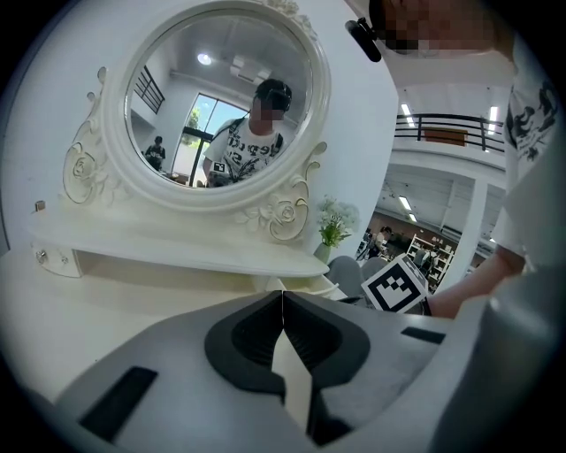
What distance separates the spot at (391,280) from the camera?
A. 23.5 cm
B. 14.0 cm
B

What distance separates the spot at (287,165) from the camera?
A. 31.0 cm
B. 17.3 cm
A

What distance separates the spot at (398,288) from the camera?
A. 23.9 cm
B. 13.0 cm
B

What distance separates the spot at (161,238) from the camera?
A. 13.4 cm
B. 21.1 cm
B

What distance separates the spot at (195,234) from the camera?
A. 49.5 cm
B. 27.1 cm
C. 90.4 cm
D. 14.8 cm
B

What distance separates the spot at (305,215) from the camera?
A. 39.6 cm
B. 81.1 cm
A

